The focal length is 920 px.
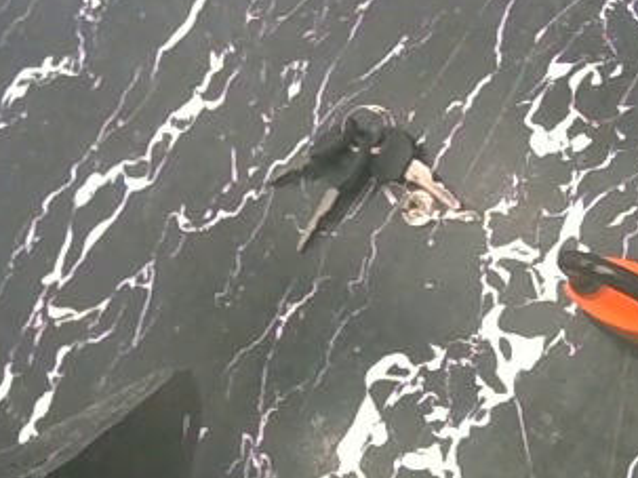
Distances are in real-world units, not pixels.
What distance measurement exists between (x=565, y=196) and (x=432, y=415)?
3.73 inches

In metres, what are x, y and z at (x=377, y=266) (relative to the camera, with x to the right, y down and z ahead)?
(0.025, 0.011, 0.370)

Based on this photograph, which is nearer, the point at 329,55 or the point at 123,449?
the point at 123,449

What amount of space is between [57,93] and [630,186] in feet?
1.12

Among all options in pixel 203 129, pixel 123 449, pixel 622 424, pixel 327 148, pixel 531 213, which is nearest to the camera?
pixel 123 449

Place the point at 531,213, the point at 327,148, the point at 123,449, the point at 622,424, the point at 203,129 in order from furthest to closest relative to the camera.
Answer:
1. the point at 203,129
2. the point at 327,148
3. the point at 531,213
4. the point at 622,424
5. the point at 123,449

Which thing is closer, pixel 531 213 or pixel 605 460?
pixel 605 460

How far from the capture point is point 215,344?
0.41 meters

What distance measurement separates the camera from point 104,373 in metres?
0.44

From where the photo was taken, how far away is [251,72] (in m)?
0.45

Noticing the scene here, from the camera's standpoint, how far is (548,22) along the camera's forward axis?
359 mm

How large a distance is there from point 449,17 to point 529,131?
0.07 meters

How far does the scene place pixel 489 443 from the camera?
1.038ft

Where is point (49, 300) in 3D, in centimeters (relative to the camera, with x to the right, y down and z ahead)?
(-13.2, 3.1, 48.3)

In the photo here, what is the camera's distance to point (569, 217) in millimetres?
326

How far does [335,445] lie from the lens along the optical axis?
1.164 feet

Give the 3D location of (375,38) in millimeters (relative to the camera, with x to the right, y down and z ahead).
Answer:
(27, -89, 411)

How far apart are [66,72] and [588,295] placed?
1.195 feet

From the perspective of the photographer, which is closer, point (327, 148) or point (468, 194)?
point (468, 194)

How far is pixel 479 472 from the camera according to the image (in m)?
0.32

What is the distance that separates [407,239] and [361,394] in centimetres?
6.4

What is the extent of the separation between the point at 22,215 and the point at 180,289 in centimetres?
13.4

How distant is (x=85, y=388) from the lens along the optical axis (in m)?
0.45
